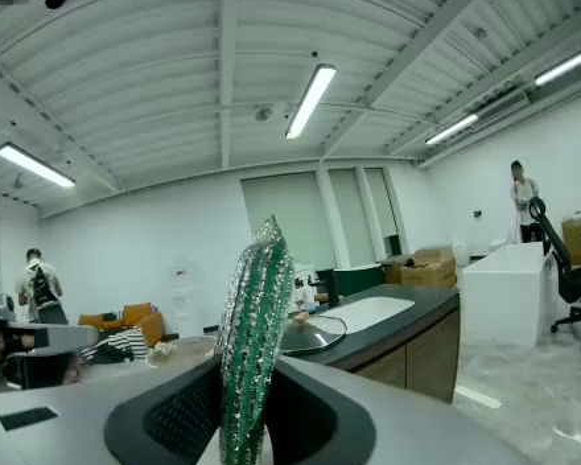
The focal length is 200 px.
Which one is closer up, the spot at (277,147) or the spot at (423,284)? The spot at (423,284).
Camera distance of the spot at (131,252)? ~8.7 ft.
how far the spot at (277,147) from the spot at (233,219) ~5.1 ft.
Could you estimate how far the spot at (85,309) is from the camera? ~7.0 ft.
Let me know the depth of the spot at (149,267). ~8.9 ft.
Would you say the spot at (233,219) lies more than 30 ft from where the camera is? No.
Compute the depth of the spot at (134,308) in camera coordinates. ~7.9 ft.
